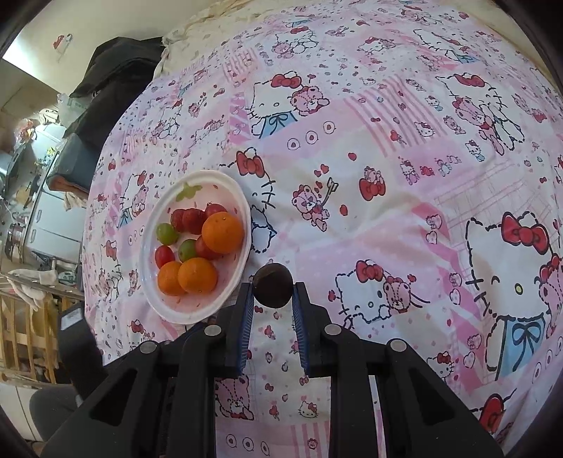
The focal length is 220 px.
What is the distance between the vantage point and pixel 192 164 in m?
0.299

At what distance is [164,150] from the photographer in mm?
363

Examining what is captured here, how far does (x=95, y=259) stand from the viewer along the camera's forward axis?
359 mm

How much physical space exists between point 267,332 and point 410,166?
201 millimetres

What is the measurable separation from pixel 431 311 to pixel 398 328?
29 mm

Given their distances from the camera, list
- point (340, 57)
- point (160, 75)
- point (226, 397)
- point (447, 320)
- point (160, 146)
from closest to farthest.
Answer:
point (447, 320)
point (226, 397)
point (340, 57)
point (160, 146)
point (160, 75)

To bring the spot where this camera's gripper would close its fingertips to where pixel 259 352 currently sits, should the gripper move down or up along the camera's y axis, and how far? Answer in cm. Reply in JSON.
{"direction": "down", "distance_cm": 7.6}

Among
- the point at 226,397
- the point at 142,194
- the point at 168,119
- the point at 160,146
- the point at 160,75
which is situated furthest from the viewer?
the point at 160,75

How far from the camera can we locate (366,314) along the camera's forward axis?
0.148 metres

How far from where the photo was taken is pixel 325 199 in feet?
0.656

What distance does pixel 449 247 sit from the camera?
0.131 metres

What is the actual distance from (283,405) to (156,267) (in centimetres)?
24.7

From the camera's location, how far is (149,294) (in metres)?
0.255

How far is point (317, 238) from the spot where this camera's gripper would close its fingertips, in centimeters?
8.6

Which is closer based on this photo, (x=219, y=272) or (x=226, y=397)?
(x=226, y=397)

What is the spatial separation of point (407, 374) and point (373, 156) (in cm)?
18.0

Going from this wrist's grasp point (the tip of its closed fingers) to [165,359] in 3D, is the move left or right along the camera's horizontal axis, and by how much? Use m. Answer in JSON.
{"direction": "left", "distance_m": 0.041}

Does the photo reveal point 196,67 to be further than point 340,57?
Yes

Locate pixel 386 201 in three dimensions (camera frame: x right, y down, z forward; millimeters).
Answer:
(98, -28, 168)

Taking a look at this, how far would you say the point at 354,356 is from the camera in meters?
0.062

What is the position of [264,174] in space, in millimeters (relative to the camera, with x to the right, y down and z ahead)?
(-9, -66, 237)

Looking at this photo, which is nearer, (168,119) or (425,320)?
(425,320)

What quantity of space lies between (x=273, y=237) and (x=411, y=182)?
0.141 metres

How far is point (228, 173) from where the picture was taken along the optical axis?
26.2 centimetres

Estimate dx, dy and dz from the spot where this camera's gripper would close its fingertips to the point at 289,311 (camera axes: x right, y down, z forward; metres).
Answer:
(0.014, 0.032, 0.055)

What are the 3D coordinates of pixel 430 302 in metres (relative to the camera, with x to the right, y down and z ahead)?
(0.118, 0.051, 0.125)

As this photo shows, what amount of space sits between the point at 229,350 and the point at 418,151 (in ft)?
0.678
